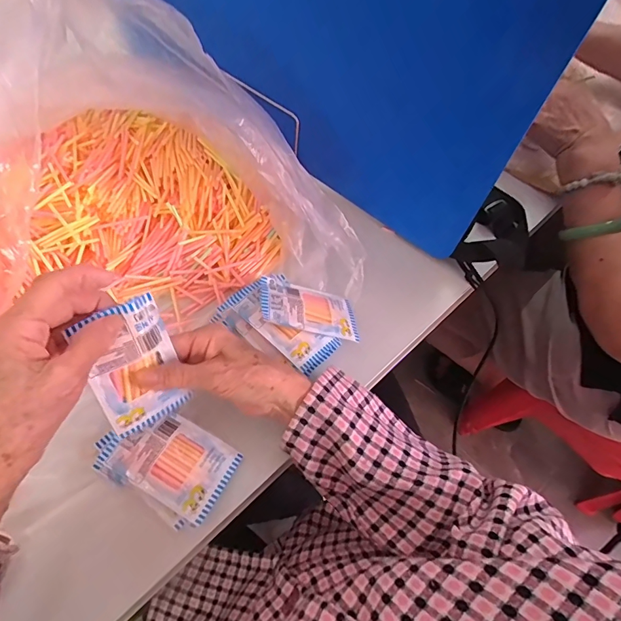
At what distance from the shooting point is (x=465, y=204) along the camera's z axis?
16.69 inches

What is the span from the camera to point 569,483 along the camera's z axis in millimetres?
981

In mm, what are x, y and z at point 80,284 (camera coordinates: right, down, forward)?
(-151, -17, 266)

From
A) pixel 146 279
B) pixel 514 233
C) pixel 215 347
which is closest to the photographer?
pixel 215 347

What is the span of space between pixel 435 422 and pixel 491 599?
0.90m

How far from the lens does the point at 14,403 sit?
220 mm

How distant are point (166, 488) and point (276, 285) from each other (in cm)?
20.8

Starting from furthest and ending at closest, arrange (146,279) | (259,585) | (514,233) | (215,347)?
(514,233) > (146,279) > (259,585) > (215,347)

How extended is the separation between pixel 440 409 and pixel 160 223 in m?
0.88

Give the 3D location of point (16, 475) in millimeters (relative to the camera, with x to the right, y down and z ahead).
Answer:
(-162, 91, 223)

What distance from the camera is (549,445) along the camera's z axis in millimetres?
1010

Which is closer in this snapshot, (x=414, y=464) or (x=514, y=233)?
(x=414, y=464)

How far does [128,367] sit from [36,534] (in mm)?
159

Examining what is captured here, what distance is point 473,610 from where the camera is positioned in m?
0.22

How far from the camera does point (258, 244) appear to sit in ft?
1.50

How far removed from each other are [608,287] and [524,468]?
69.2 centimetres

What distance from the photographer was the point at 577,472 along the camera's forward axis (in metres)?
0.98

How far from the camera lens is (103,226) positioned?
1.448ft

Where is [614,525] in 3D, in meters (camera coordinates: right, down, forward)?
(0.673, 0.475, 0.896)

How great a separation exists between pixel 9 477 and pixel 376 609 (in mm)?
224

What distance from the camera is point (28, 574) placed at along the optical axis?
31.7cm

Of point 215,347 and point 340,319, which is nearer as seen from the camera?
point 215,347

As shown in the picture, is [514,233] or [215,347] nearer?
[215,347]
